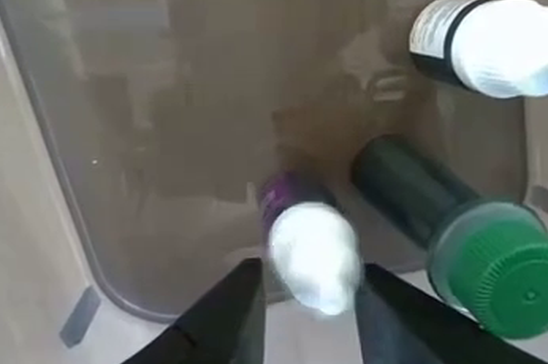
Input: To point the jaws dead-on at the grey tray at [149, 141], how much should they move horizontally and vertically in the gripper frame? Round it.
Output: 4cm to the left; 2cm up
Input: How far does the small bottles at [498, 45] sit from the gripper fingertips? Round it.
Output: about 6cm
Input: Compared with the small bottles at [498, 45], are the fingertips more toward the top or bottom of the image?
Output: bottom
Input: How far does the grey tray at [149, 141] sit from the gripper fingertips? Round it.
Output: about 5cm
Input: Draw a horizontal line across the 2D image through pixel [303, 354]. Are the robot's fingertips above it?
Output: yes
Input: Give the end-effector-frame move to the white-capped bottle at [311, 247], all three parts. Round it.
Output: 0cm to the left; 1cm up; 1cm back
